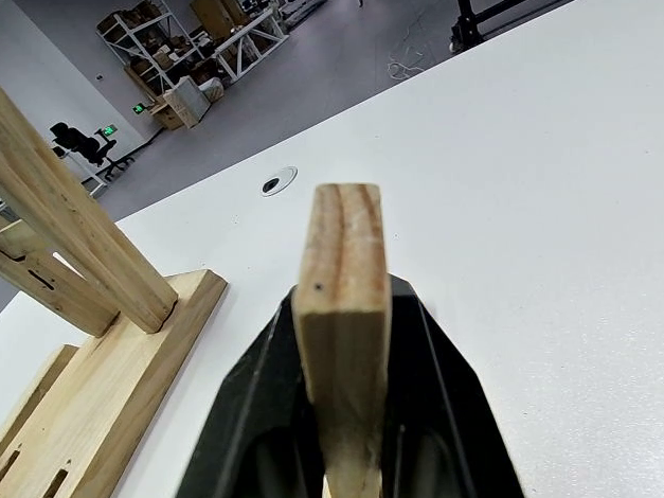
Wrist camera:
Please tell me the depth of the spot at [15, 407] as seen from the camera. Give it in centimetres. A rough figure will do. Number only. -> 32
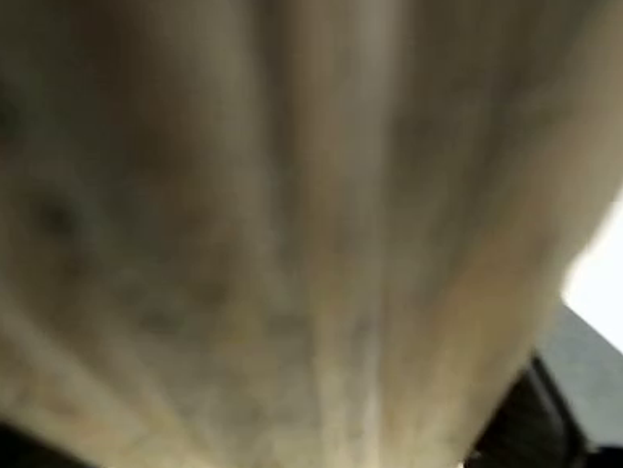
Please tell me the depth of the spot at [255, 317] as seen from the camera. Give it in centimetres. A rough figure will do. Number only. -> 6
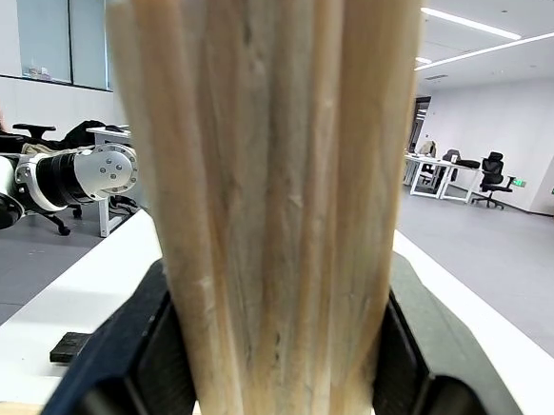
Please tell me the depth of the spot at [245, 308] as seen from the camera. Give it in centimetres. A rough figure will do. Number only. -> 6
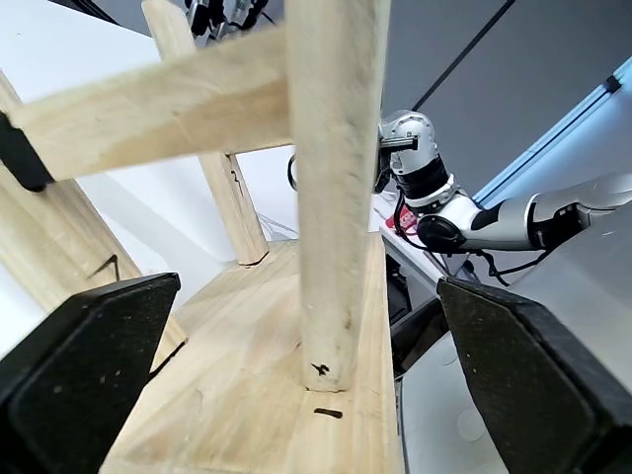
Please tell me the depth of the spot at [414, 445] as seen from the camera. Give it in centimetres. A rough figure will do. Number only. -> 21
